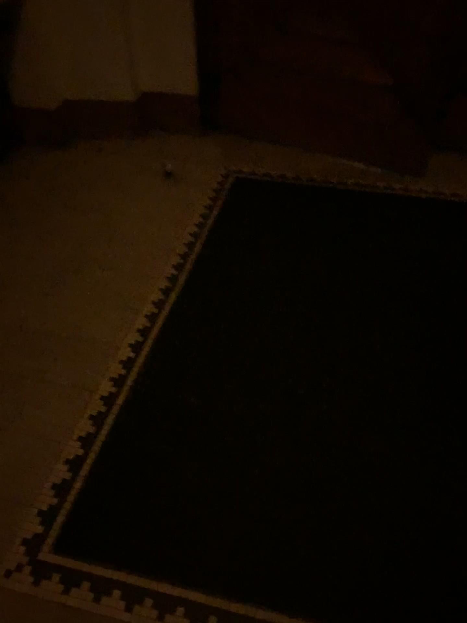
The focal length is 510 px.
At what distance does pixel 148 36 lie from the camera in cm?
281

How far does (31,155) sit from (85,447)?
6.44 feet

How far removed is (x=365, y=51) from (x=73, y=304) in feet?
5.81

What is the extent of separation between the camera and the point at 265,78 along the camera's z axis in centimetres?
277

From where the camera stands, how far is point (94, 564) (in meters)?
1.28

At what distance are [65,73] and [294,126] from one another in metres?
1.29

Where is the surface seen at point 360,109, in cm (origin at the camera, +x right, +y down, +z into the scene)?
(65, -99, 260)

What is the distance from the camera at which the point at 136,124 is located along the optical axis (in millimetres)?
3027

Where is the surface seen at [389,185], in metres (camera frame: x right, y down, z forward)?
(0.80, -0.61, 2.62)

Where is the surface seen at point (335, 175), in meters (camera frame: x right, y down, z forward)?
(0.54, -0.68, 2.69)

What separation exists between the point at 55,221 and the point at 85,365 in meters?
0.93

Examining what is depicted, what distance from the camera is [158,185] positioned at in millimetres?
2631

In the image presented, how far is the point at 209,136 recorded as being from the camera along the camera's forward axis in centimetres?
303

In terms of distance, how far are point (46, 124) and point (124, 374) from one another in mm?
1865

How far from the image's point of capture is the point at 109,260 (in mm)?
2180

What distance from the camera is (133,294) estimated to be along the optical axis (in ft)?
6.63

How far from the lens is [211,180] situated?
2668 mm
